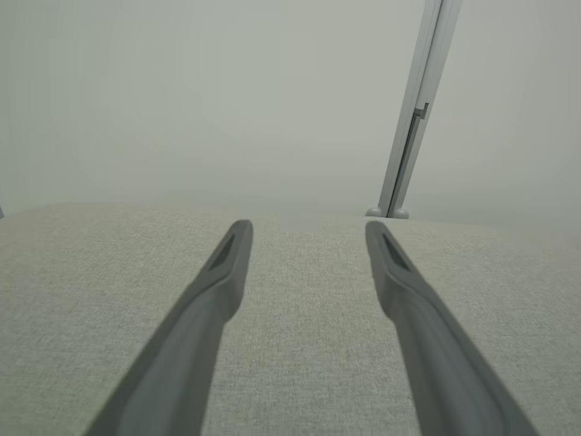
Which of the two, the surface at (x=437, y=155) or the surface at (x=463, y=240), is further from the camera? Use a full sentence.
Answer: Of the surface at (x=437, y=155) and the surface at (x=463, y=240), the one with the larger depth is the surface at (x=437, y=155).
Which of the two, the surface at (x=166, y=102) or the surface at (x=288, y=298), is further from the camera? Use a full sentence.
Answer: Of the surface at (x=166, y=102) and the surface at (x=288, y=298), the one with the larger depth is the surface at (x=166, y=102).
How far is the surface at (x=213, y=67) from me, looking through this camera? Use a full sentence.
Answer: The surface at (x=213, y=67) has a depth from the camera of 60.4 centimeters.
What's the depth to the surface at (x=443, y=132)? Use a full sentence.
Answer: The camera's distance to the surface at (x=443, y=132) comes out to 64.2 centimeters.
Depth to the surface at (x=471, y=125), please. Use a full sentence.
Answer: The surface at (x=471, y=125) has a depth from the camera of 62.9 centimeters.
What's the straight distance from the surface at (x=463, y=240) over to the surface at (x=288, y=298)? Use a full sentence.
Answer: The real-world distance between the surface at (x=463, y=240) and the surface at (x=288, y=298) is approximately 27.0 centimeters.
